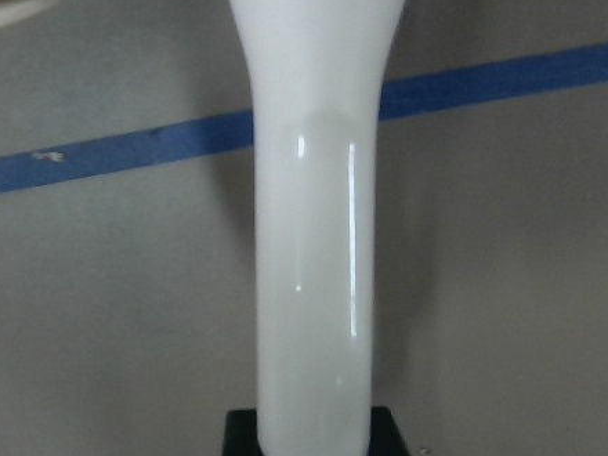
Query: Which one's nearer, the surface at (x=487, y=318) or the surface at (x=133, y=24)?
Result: surface at (x=133, y=24)
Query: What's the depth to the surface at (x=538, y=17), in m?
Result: 0.163
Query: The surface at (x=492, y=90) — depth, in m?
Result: 0.170
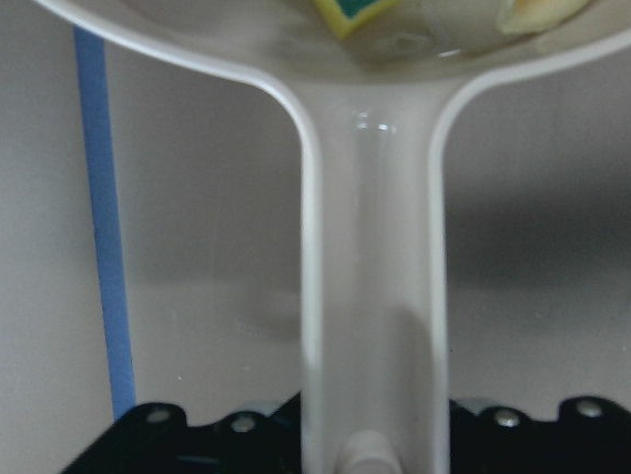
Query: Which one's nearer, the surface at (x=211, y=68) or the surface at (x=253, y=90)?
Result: surface at (x=211, y=68)
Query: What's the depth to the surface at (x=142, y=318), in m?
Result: 0.209
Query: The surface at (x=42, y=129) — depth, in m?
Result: 0.189
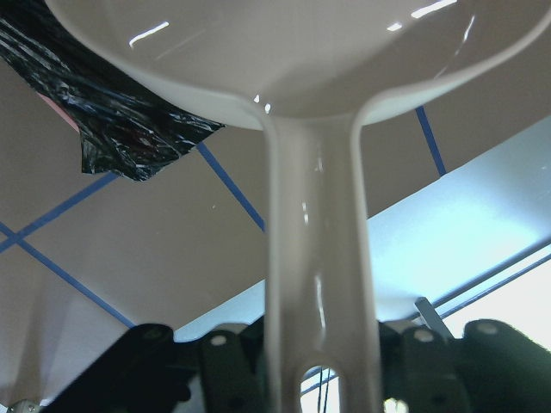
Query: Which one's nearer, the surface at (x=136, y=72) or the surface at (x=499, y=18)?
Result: surface at (x=136, y=72)
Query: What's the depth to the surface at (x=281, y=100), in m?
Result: 0.205
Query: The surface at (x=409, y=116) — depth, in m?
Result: 0.479
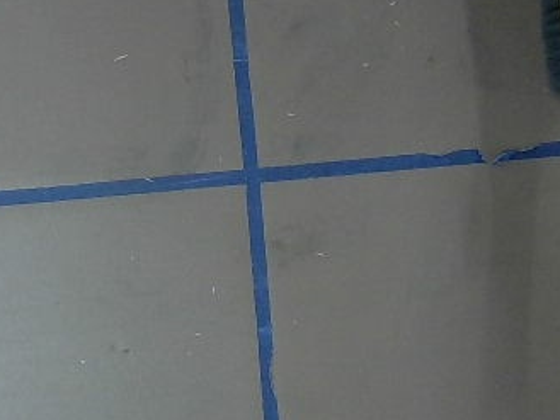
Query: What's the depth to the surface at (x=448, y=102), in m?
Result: 0.526
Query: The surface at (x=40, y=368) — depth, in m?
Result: 0.521
